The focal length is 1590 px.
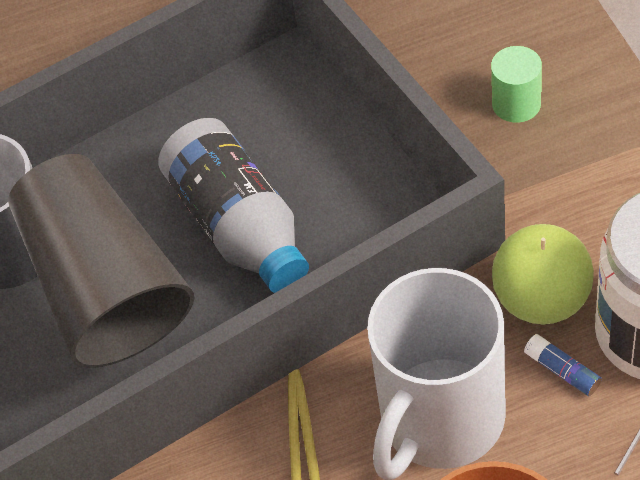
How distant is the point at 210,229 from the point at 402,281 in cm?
17.0

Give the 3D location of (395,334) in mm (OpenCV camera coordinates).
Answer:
(46, 57, 965)

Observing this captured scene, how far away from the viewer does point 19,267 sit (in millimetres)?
1064

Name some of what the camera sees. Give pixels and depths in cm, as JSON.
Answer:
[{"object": "cup", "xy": [96, 263], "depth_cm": 93.3}, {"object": "cylinder", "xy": [516, 84], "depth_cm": 108.2}]

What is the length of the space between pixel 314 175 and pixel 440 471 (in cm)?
24.1

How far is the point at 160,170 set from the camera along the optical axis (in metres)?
1.121

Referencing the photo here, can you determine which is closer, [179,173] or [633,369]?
[633,369]

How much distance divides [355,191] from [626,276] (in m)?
0.241

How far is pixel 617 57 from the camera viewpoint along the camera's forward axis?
1140mm

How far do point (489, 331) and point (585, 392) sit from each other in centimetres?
8.2

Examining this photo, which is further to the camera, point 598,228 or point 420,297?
point 598,228

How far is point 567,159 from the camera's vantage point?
1094mm

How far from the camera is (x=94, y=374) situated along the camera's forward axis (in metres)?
1.033

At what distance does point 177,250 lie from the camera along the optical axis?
108.1cm

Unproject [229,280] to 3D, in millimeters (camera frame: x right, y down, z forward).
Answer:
(-60, 27, 1063)

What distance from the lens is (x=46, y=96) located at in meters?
1.091

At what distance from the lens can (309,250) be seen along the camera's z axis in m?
1.070

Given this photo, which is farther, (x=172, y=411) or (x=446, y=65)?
(x=446, y=65)
